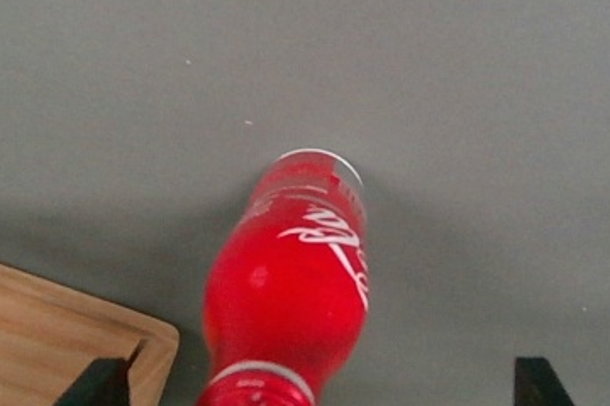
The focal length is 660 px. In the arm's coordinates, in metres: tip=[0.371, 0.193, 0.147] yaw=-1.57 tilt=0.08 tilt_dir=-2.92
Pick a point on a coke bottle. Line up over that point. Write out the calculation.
Coke bottle: pixel (285, 320)
Where the gripper would land: (320, 300)
Error right in the image ≈ -0.009 m
Error up in the image ≈ -0.003 m
Image right, in the arm's axes = (cos(yaw), sin(yaw)) = (cos(-1.57), sin(-1.57)) = (0.001, -1.000)
Image up, in the arm's axes = (-sin(yaw), cos(yaw)) = (1.000, 0.001)
Move = error right × image right + error up × image up = -0.009 × (0.001, -1.000) + (-0.003) × (1.000, 0.001) = (-0.003, 0.009) m
Goal = tip + move = (0.371, 0.193) + (-0.003, 0.009) = (0.368, 0.202) m
Length of the move = √((-0.003)² + 0.009²) = 0.009 m
Lined up already (within 0.02 m)? 0.009 < 0.02, so yes
